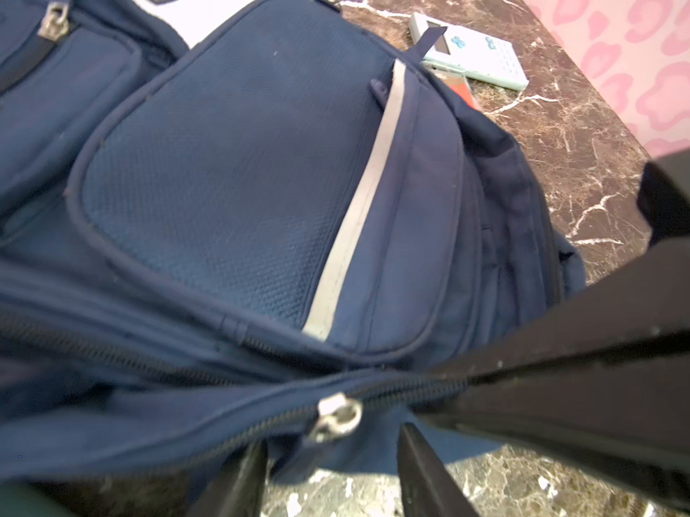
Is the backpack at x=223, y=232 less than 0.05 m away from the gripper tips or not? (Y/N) N
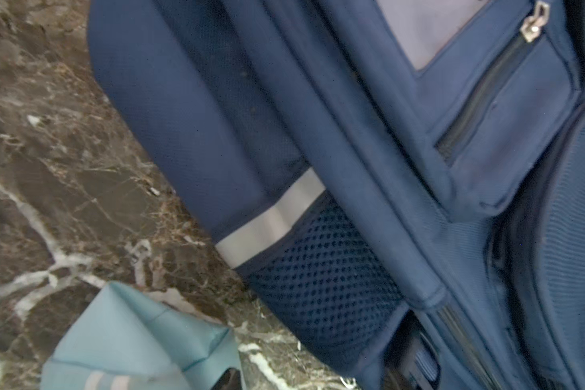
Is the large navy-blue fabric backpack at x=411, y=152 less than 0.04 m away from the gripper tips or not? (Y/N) N
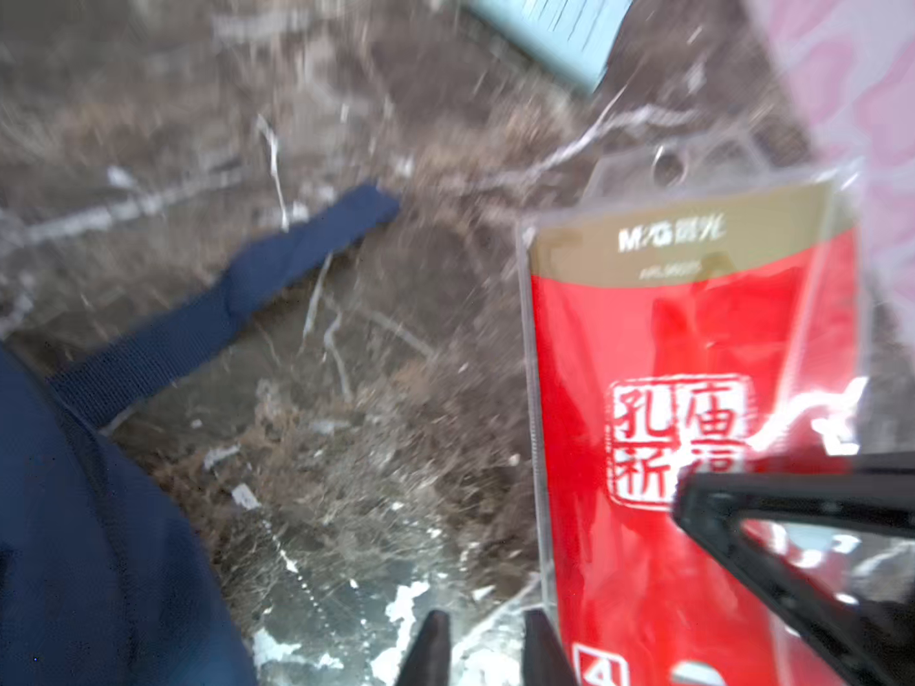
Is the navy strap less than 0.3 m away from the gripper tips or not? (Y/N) Y
